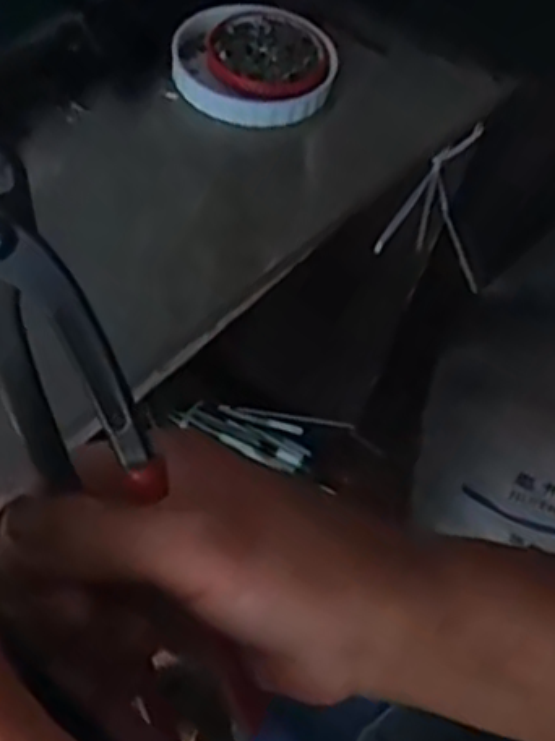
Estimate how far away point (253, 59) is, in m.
0.50
